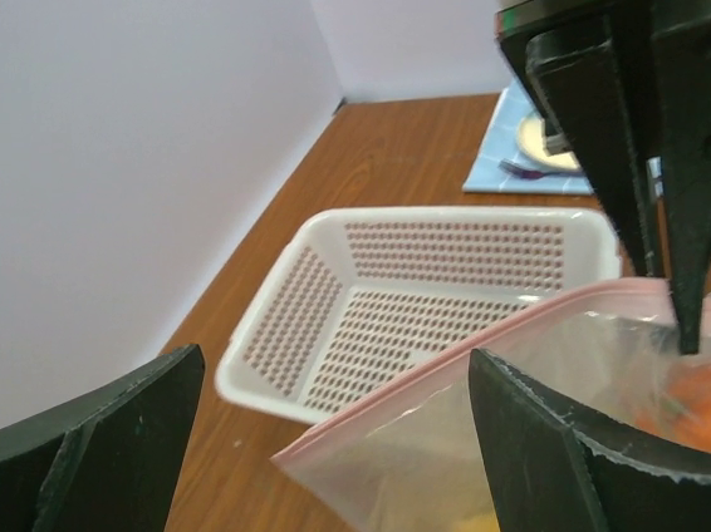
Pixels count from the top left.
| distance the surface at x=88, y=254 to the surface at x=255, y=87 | 40 centimeters. |
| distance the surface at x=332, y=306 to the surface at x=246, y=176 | 33 centimeters. |
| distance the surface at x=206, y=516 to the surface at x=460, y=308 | 35 centimeters. |
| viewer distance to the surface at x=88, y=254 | 61 centimeters. |
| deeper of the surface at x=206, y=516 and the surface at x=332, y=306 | The surface at x=332, y=306. |
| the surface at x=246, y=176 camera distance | 83 centimeters. |
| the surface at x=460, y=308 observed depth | 57 centimeters. |
